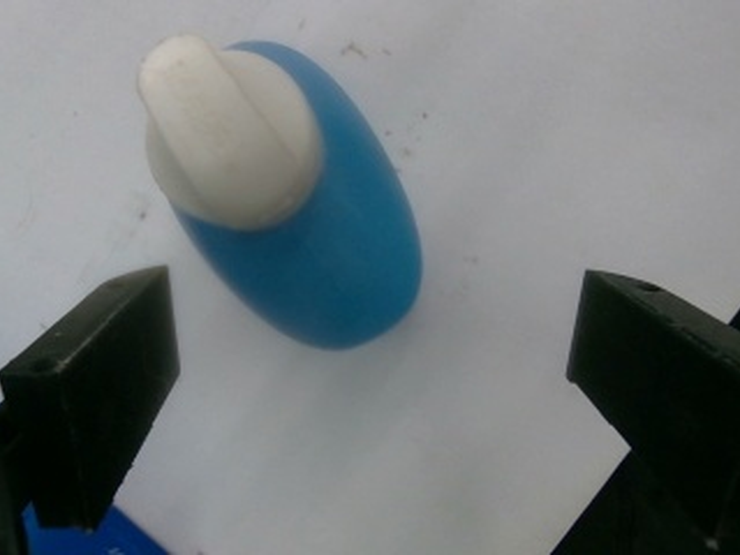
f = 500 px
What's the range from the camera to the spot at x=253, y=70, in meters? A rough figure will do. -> approx. 0.09 m
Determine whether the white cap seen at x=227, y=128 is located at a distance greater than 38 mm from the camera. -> yes
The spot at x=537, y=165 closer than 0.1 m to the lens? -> no
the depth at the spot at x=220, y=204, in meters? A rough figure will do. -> approx. 0.09 m
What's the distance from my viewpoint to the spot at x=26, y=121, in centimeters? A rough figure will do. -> approx. 29 cm
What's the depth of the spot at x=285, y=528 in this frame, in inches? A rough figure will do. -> approx. 11 in
